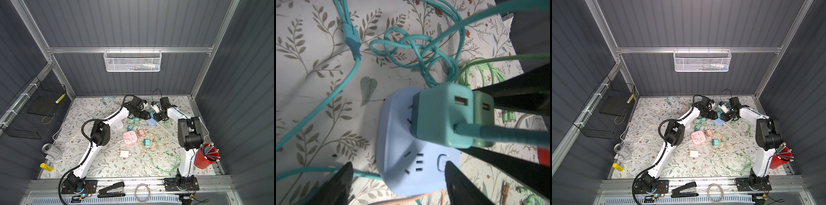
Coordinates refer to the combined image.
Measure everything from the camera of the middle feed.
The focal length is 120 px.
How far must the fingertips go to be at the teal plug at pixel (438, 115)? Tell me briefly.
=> From the fingertips, the distance to the teal plug at pixel (438, 115) comes to 0.053 m.
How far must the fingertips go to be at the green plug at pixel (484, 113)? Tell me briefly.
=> From the fingertips, the distance to the green plug at pixel (484, 113) comes to 0.079 m.
